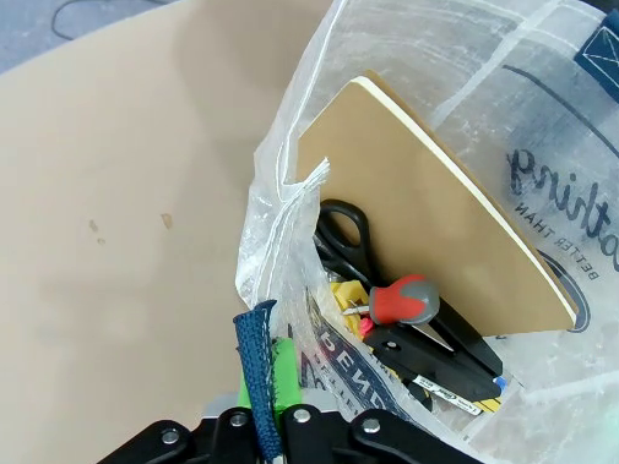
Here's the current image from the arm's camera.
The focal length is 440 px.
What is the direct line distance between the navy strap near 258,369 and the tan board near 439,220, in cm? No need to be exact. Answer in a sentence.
The vector from the navy strap near 258,369 to the tan board near 439,220 has a length of 12cm.
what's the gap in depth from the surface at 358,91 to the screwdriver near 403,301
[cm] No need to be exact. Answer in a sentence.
Subtracting the depth of the surface at 358,91 from that of the screwdriver near 403,301 gives 4cm.
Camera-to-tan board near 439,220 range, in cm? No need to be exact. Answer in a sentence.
The photo places the tan board near 439,220 at a depth of 19cm.
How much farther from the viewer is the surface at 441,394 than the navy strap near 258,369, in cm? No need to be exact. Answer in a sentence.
The front-to-back separation from the navy strap near 258,369 back to the surface at 441,394 is 14cm.
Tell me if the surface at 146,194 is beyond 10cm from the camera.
yes
